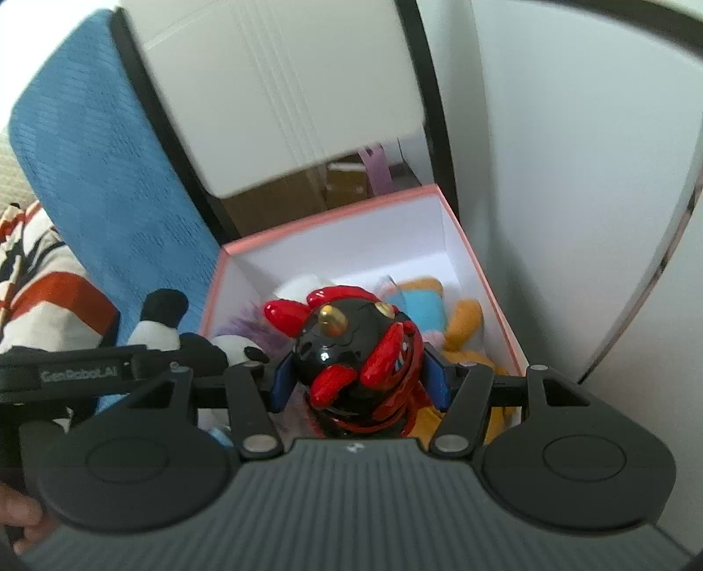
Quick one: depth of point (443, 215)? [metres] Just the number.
0.381

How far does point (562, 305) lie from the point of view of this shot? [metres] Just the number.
0.330

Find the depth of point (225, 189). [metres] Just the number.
0.376

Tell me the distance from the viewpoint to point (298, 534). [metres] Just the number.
0.035

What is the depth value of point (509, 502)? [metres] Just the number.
0.038

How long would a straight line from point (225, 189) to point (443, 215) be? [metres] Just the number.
0.272

